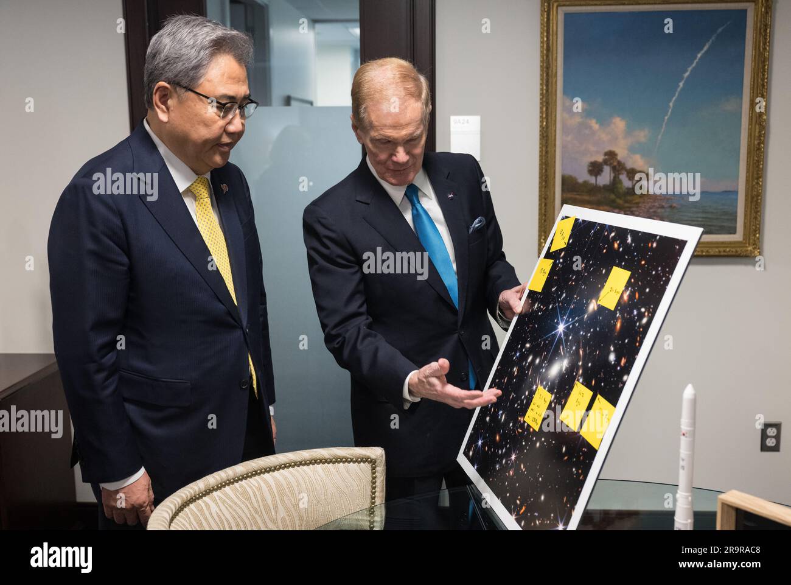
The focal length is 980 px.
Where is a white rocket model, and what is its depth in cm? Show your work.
Position in the image: (686, 461)
Opposite edges: (682, 529), (689, 384)
Apparent size = sqrt((689 - 682)^2 + (529 - 384)^2) = 145 px
Real size ≈ 20.1 cm
Depth = focal length * real size / apparent size = 980 * 20.1 / 145 = 135.8 cm
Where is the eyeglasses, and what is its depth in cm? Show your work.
Position in the image: (226, 105)
Opposite edges: (173, 84), (252, 113)
Apparent size = sqrt((252 - 173)^2 + (113 - 84)^2) = 84 px
Real size ≈ 15.8 cm
Depth = focal length * real size / apparent size = 980 * 15.8 / 84 = 184.3 cm
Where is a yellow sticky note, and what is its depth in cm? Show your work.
Position in the image: (597, 421)
Opposite edges: (589, 442), (605, 400)
Apparent size = sqrt((605 - 589)^2 + (442 - 400)^2) = 45 px
Real size ≈ 6.6 cm
Depth = focal length * real size / apparent size = 980 * 6.6 / 45 = 143.7 cm
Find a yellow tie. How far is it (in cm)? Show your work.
Position in the image: (216, 243)
Opposite edges: (197, 178), (257, 397)
Apparent size = sqrt((257 - 197)^2 + (397 - 178)^2) = 227 px
Real size ≈ 43.5 cm
Depth = focal length * real size / apparent size = 980 * 43.5 / 227 = 187.8 cm
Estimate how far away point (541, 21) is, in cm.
249.7
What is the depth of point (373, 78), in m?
1.83
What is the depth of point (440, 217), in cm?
195.1
